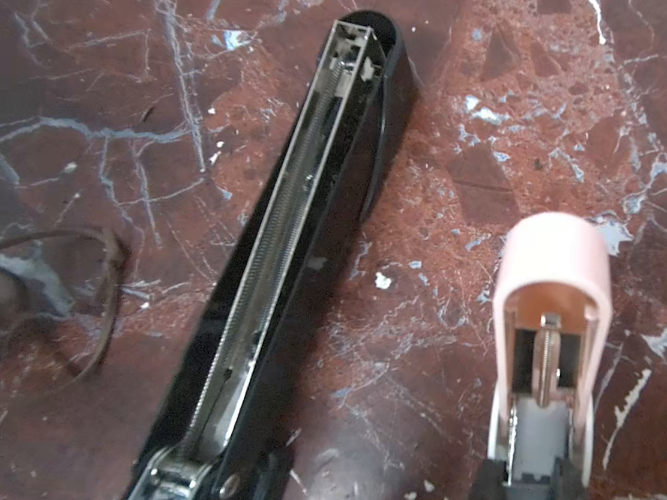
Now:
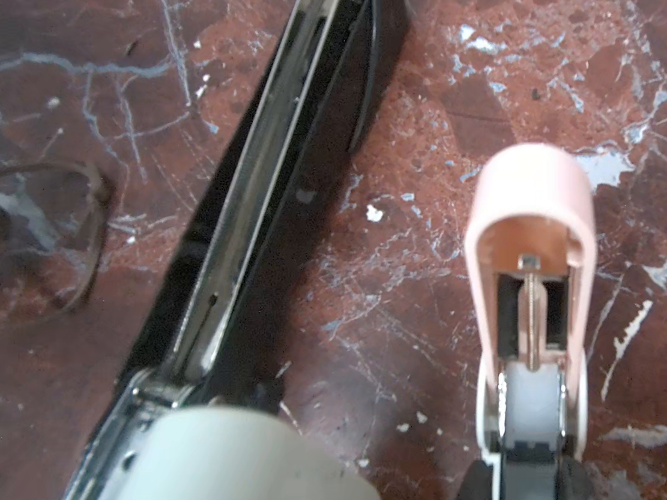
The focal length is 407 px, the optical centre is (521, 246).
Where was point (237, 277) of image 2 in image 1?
[253, 351]
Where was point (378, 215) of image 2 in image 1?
[386, 283]
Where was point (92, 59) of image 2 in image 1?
[109, 124]
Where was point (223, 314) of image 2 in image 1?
[239, 389]
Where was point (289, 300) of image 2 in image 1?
[300, 368]
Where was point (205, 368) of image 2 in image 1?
[221, 444]
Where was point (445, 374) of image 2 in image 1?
[452, 442]
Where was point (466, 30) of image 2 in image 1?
[471, 100]
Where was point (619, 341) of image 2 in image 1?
[620, 410]
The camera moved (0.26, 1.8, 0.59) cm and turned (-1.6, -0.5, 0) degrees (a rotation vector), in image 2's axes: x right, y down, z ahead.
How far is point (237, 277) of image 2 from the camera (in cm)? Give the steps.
Match in image 1: (253, 351)
Lens distortion: small, but non-square pixels can throw off triangulation
Depth by eye ≈ 11.2 cm
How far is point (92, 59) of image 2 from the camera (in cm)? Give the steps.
Match in image 1: (109, 124)
Lens distortion: small, but non-square pixels can throw off triangulation
Depth by eye ≈ 16.1 cm
